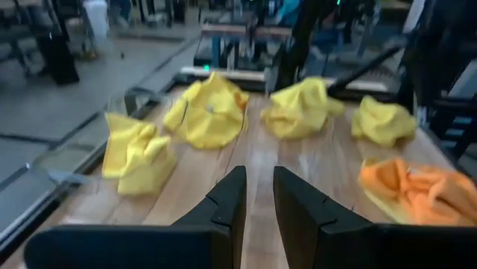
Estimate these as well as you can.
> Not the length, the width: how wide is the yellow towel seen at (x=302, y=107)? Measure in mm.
168
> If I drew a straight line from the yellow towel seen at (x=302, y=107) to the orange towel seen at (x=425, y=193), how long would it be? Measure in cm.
30.2
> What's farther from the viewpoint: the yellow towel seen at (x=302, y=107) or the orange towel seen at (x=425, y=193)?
yellow towel
